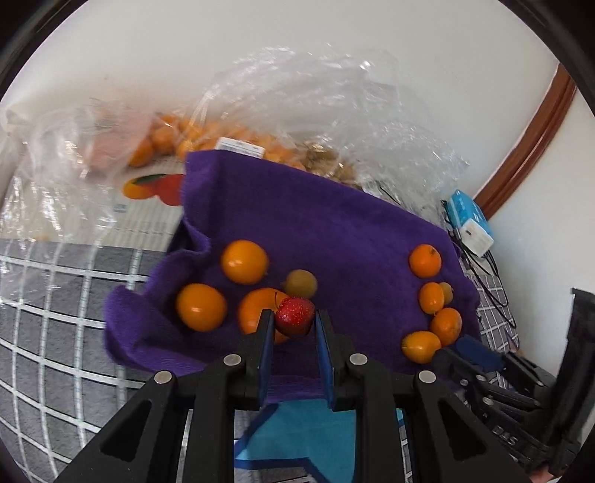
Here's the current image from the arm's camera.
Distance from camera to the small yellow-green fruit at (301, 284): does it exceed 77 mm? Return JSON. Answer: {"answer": true}
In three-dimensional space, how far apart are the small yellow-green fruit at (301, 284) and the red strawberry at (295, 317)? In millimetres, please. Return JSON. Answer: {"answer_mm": 63}
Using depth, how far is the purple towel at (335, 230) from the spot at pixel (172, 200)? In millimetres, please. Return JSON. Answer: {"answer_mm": 176}
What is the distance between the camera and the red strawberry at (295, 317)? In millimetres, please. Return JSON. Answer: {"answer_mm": 110}
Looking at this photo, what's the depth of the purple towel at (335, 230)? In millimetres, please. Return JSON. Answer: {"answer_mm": 246}
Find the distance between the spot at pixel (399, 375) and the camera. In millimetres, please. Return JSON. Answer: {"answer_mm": 68}
